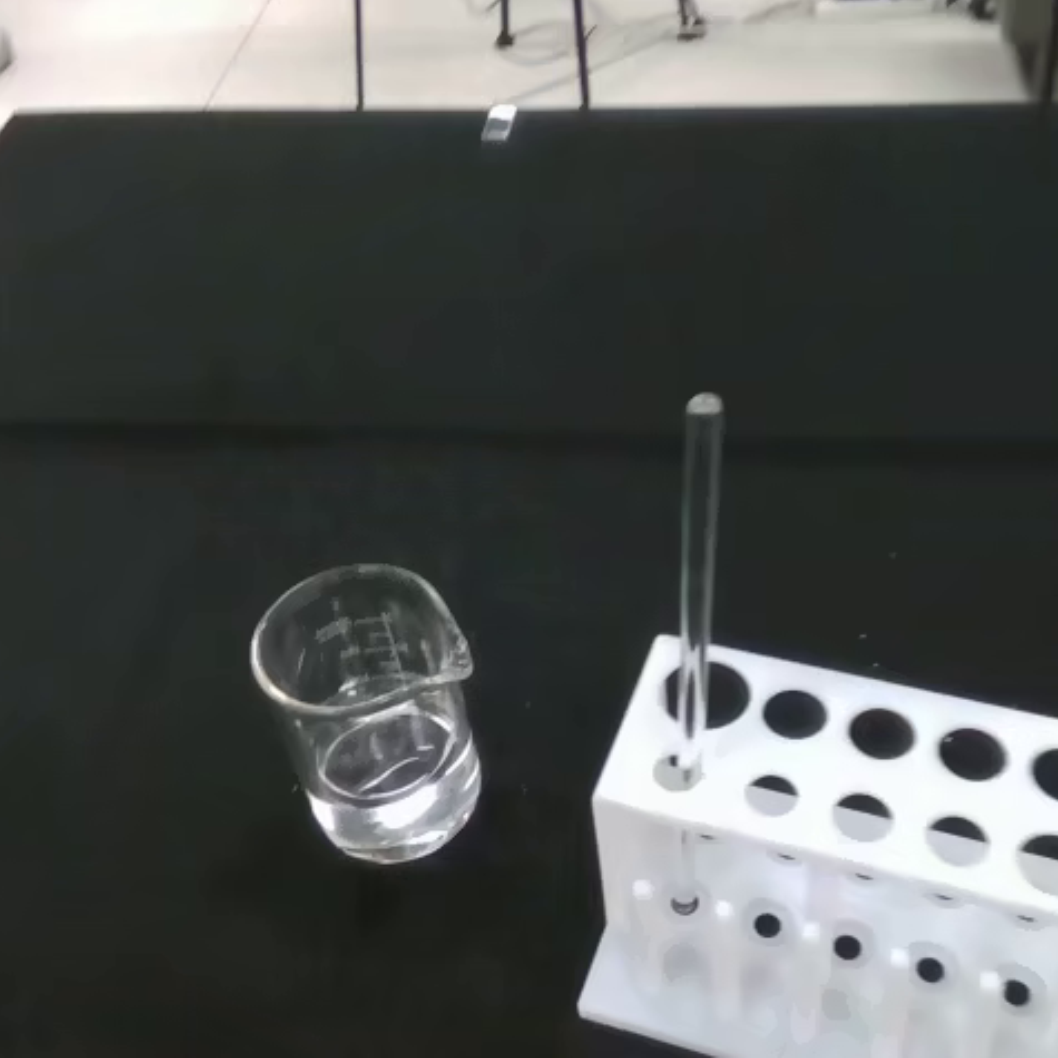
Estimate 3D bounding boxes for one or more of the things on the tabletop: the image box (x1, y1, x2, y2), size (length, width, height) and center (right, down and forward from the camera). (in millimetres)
- clear glass beaker: [252, 564, 481, 862]; [67, 66, 97]; [-55, 70, 507] mm

